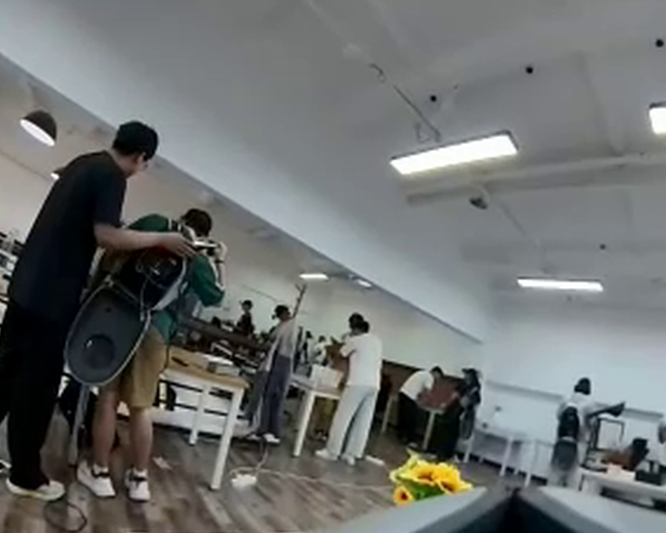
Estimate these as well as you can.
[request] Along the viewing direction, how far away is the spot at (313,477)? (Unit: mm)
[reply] 3058 mm
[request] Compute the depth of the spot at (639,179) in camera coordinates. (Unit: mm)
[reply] 2231 mm
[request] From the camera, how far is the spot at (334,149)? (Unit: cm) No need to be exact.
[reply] 411 cm
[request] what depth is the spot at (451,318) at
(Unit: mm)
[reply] 5038 mm
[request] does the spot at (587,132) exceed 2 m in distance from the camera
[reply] yes
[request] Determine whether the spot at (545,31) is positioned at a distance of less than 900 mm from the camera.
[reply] no
